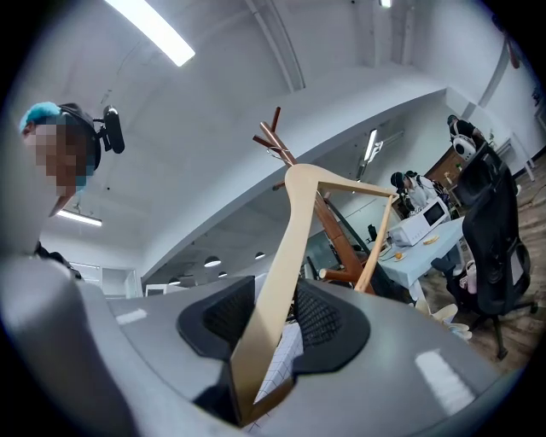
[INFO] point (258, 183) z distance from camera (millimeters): 1418
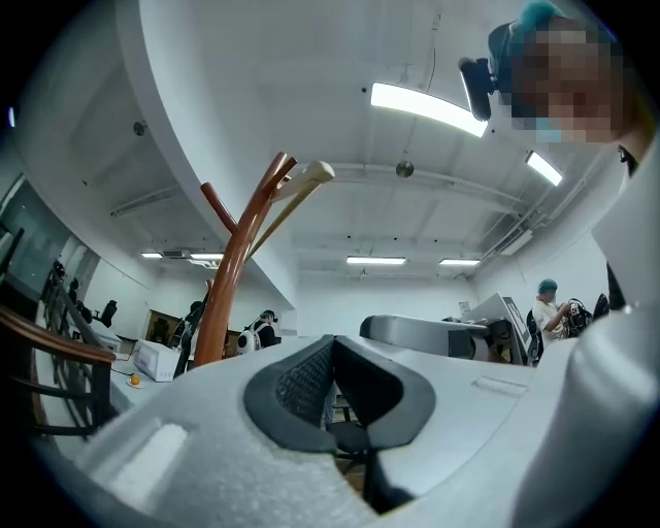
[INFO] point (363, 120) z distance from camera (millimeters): 1500
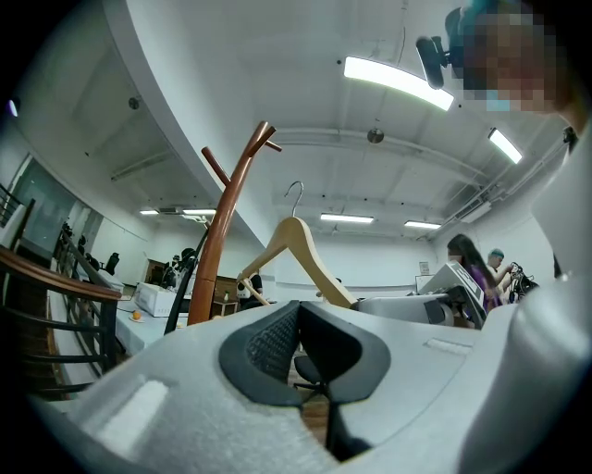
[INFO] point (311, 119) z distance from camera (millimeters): 1743
